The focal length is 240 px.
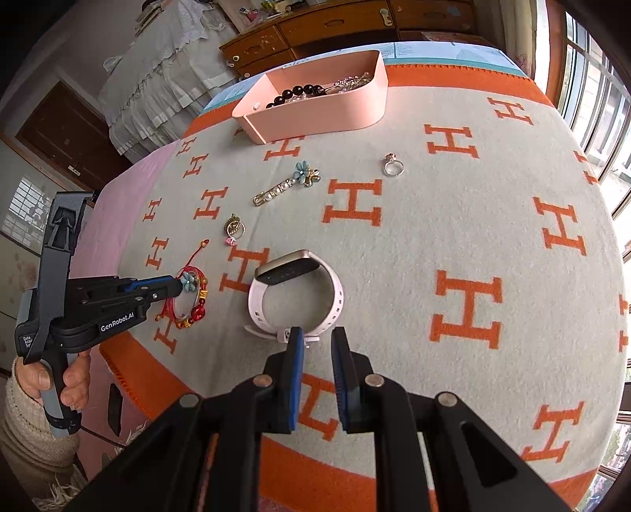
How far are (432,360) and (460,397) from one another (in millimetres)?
30

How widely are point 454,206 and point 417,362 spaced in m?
0.110

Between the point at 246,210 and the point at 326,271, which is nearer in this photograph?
the point at 326,271

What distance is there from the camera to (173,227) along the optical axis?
0.908 ft

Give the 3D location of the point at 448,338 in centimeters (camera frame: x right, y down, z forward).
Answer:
(7.9, 4.0, 12.4)

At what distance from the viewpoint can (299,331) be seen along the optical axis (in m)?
0.114

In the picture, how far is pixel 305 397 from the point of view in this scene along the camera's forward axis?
0.471ft

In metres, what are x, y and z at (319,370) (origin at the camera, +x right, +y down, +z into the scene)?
(0.002, 0.064, 0.147)

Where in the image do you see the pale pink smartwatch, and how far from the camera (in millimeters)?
(294, 292), 174 millimeters

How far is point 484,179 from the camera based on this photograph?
0.145m

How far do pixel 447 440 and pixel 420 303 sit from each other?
97 millimetres

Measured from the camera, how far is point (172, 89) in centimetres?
92.4

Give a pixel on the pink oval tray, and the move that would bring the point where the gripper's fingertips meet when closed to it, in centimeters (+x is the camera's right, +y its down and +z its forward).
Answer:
(323, 114), offset (0.6, -19.1, 7.3)

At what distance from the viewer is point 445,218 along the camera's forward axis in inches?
5.88

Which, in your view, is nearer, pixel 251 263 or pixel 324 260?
pixel 324 260

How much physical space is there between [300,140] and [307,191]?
83 millimetres

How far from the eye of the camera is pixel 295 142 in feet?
0.781

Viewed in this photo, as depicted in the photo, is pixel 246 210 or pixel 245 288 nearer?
pixel 245 288

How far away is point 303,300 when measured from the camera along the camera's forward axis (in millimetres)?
169
